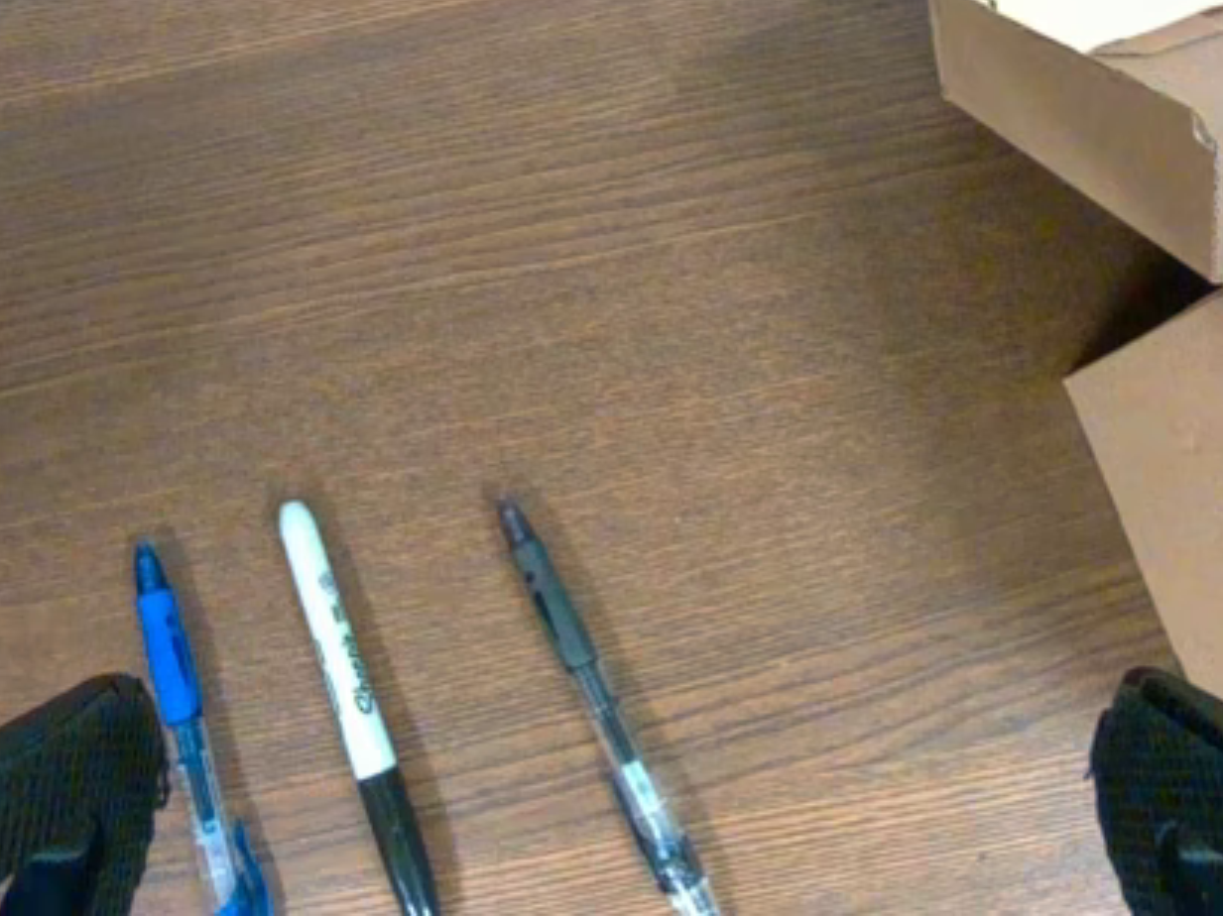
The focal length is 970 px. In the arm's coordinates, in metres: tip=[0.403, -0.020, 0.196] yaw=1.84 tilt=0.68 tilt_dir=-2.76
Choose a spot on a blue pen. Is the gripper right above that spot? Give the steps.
Blue pen: at (230, 866)
Spot straight below the gripper: (701, 636)
Offset right in the image ~ -0.139 m
Offset up in the image ~ -0.068 m
Image right, in the arm's axes = (cos(yaw), sin(yaw)) = (cos(1.84), sin(1.84)) = (-0.266, 0.964)
Image up, in the arm's axes = (-sin(yaw), cos(yaw)) = (-0.964, -0.266)
Move = offset right * image right + offset up * image up = -0.139 * (-0.266, 0.964) + (-0.068) * (-0.964, -0.266) = (0.103, -0.116) m
New position = tip + move = (0.403, -0.020) + (0.103, -0.116) = (0.506, -0.136) m
Length of the move = sqrt(0.103**2 + (-0.116)**2) = 0.155 m
Lined up (within 0.02 m)? 0.155 >= 0.02, so no
